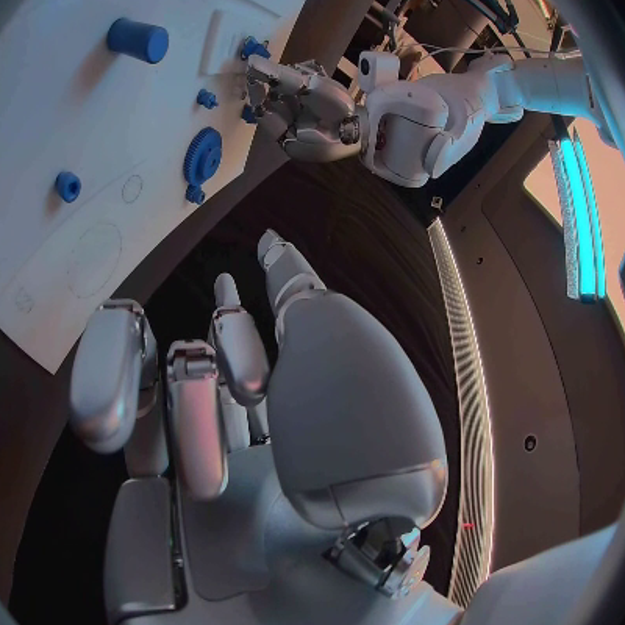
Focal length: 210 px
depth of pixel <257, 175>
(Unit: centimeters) 45.9 cm
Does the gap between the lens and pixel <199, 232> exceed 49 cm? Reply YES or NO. NO
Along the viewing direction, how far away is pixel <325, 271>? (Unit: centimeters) 101.3 cm
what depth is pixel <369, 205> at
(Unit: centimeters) 174.0 cm
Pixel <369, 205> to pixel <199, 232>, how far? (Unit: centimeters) 170.4 cm
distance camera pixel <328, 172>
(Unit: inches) 63.3 in
